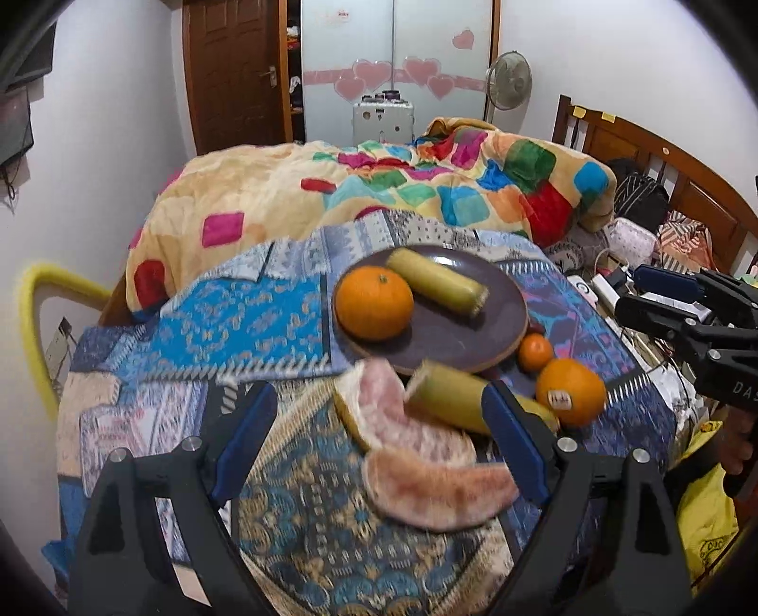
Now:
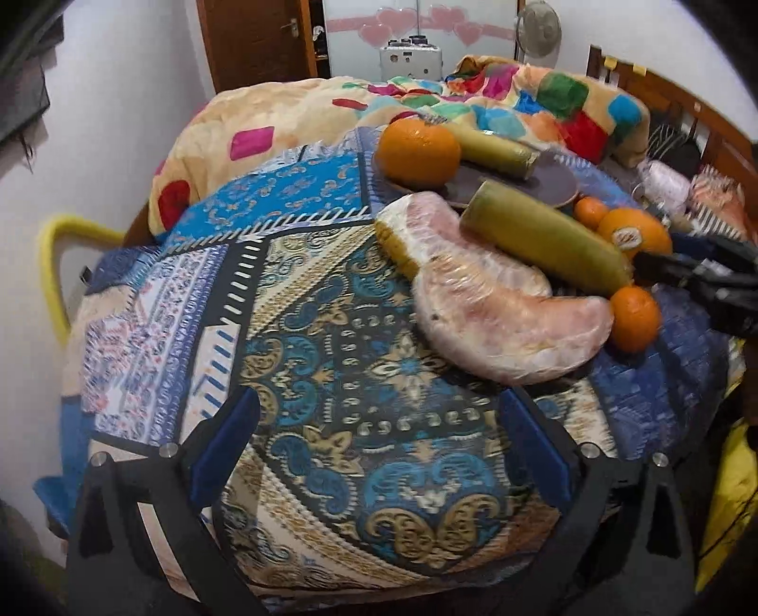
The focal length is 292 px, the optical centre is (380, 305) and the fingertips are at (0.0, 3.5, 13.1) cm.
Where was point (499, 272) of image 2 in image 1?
[432, 447]
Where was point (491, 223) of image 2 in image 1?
[430, 407]
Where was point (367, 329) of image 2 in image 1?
[329, 486]
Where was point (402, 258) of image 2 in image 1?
[355, 432]
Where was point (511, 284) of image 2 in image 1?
[441, 459]
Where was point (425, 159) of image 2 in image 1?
[379, 321]
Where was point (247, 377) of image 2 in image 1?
[243, 517]
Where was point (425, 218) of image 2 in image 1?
[374, 397]
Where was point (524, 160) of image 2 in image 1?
[473, 300]
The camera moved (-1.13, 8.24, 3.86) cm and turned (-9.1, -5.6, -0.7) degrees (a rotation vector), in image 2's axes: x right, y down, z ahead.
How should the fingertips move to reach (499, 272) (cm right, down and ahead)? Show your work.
Match in image 1: (432, 447)
Lens distortion: too large to triangulate
Depth by eye ≈ 14.2 cm
Right of the camera ≈ 6.2 cm
Down from the camera ≈ -1.7 cm
From the fingertips = (right, down, depth) − fingertips = (6.2, -1.7, 14.2) − (0.0, 3.5, 13.1) = (6.2, -5.2, 1.1) cm
Between the fingers? no
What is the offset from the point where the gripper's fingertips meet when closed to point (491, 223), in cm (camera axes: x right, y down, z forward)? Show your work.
Match in image 1: (430, 407)
Lens distortion: too large to triangulate
Depth by eye ≈ 14.5 cm
Right of the camera ≈ 6.0 cm
Down from the camera ≈ -4.4 cm
From the fingertips = (right, down, depth) − fingertips = (6.0, -4.4, 14.5) − (0.0, 3.5, 13.1) = (6.0, -7.9, 1.4) cm
Between the fingers? no
